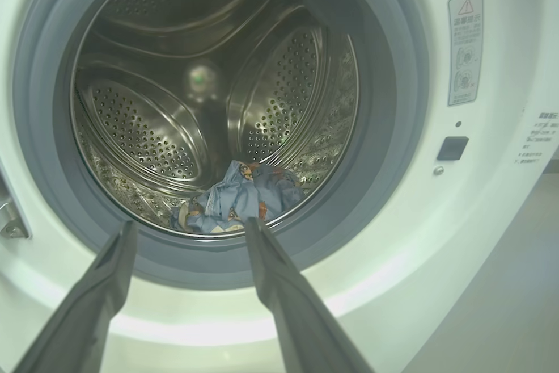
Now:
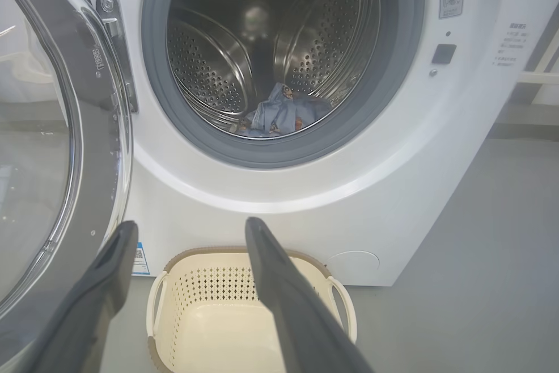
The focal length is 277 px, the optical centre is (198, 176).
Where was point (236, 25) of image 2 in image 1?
[180, 86]
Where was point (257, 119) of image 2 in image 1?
[211, 206]
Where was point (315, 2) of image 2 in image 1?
[269, 60]
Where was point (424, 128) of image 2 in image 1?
[427, 235]
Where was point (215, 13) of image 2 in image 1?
[154, 72]
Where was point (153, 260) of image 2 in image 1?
out of view
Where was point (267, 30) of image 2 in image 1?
[217, 91]
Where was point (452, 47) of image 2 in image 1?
[464, 140]
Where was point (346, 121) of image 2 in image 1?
[328, 231]
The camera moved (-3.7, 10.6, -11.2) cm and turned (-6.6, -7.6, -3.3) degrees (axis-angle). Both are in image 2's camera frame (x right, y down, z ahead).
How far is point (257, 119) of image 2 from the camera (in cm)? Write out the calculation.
Match in image 1: (211, 206)
Lens distortion: small
Corrected for the turn = (211, 206) rotated by (6.6, 7.6, 3.3) degrees = (247, 176)
Parallax in y = 176 - 119 = 57 px
Pixels from centre = 176 - 176 = 0 px
Depth = (focal length * move down - pixels from centre * move ahead) / parallax = (277 * 10.6 - 0 * (-11.2)) / 57 = (2936.2 - 0) / 57 = 2936.2 / 57 = 51.5 cm
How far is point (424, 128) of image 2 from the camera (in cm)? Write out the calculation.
Match in image 1: (427, 235)
Lens distortion: too large to triangulate
Depth: about 35.3 cm
